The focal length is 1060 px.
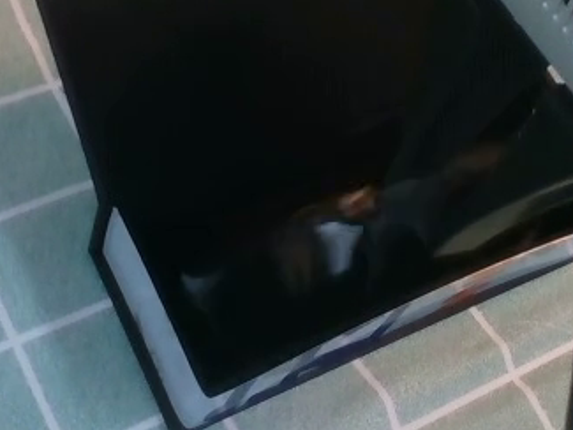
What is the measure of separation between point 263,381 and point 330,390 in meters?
0.037

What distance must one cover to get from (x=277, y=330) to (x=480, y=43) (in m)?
0.108

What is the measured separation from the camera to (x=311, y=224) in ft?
1.054

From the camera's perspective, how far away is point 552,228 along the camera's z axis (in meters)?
0.330

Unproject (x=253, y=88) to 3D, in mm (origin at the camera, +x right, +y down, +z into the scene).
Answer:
(-10, -38, 320)

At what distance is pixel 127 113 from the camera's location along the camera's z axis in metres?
0.308

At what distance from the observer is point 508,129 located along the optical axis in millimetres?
248

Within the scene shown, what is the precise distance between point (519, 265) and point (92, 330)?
0.137 metres

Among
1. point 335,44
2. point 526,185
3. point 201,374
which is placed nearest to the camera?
point 526,185

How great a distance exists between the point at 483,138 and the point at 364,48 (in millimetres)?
87

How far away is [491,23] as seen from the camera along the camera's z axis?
0.235 meters

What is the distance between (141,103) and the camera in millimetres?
309

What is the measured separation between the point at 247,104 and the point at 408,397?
4.20 inches

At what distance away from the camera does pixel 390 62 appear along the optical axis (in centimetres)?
33.3

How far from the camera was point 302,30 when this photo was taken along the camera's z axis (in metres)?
0.325

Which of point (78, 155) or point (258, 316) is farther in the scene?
point (78, 155)

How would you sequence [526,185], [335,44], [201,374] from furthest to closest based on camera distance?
[335,44] > [201,374] > [526,185]

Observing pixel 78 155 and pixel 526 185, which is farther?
pixel 78 155

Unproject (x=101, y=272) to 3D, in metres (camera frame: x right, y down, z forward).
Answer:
(-0.058, 0.018, 0.336)

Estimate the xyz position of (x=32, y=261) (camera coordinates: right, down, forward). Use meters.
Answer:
(-0.080, 0.015, 0.336)

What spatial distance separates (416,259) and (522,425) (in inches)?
2.76

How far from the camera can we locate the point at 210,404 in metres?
0.300
